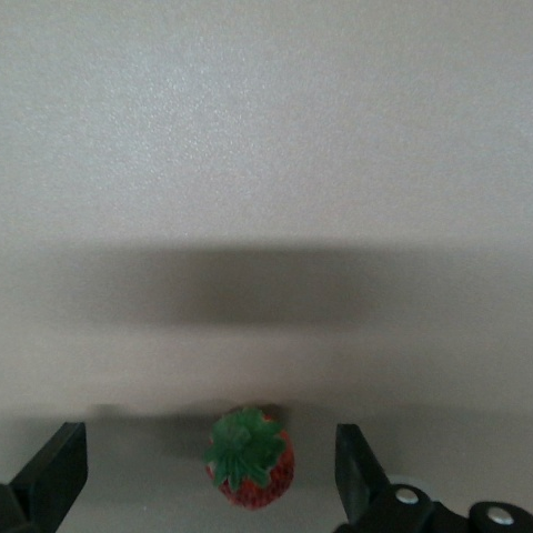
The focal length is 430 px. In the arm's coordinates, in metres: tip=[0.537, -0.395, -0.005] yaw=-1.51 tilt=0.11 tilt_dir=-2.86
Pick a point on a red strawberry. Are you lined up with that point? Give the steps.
Red strawberry: at (249, 458)
Spot straight below the gripper: (211, 434)
Error right in the picture ≈ 0.013 m
Error up in the picture ≈ 0.004 m
Picture right, in the arm's axes = (cos(yaw), sin(yaw)) = (cos(-1.51), sin(-1.51)) = (0.061, -0.998)
Picture up, in the arm's axes = (-sin(yaw), cos(yaw)) = (0.998, 0.061)
Move = error right × picture right + error up × picture up = 0.013 × (0.061, -0.998) + 0.004 × (0.998, 0.061) = (0.005, -0.013) m
New position = tip + move = (0.537, -0.395) + (0.005, -0.013) = (0.542, -0.408) m
Length of the move = √(0.005² + (-0.013)²) = 0.014 m
Lined up (within 0.02 m)? 0.014 < 0.02, so yes
